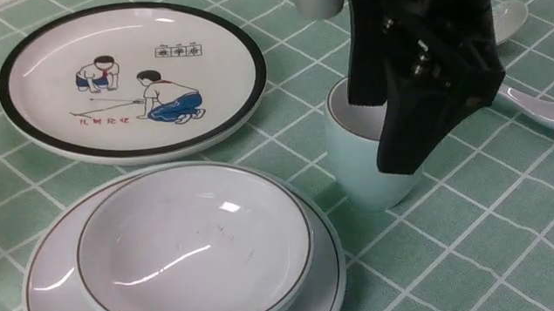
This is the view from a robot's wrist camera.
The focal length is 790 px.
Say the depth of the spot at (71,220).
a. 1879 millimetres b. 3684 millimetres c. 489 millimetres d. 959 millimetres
c
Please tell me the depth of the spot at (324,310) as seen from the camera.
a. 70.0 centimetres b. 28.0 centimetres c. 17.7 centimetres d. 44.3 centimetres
d
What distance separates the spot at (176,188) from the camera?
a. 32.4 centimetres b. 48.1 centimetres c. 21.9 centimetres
b
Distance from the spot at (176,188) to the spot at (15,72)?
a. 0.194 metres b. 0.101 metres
a
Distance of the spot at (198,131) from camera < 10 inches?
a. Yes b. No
b
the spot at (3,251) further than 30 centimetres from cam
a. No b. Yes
b
